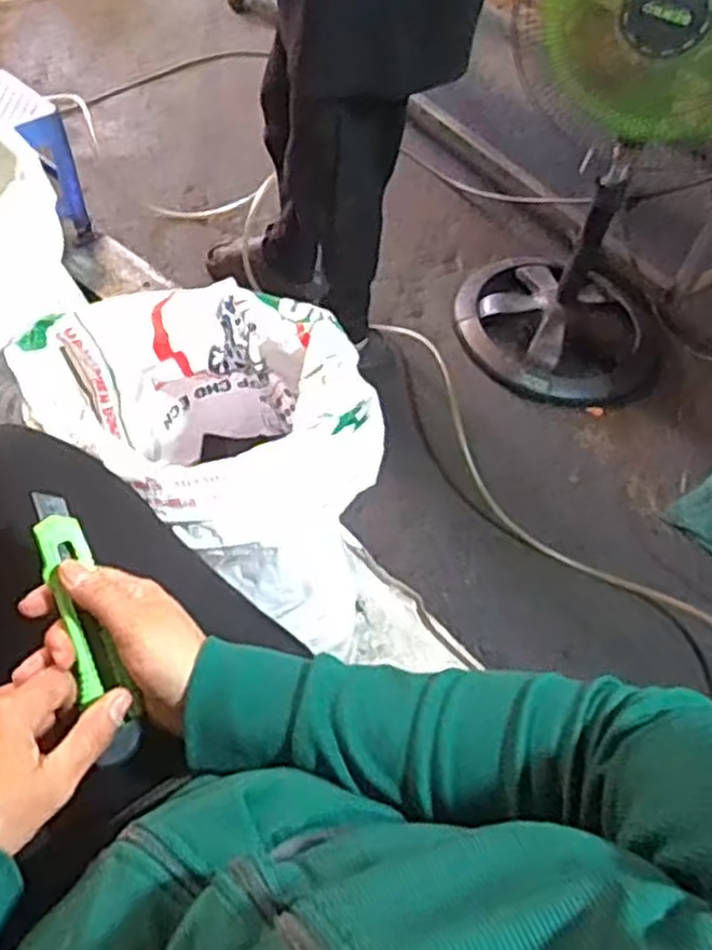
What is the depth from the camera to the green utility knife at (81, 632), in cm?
49.6
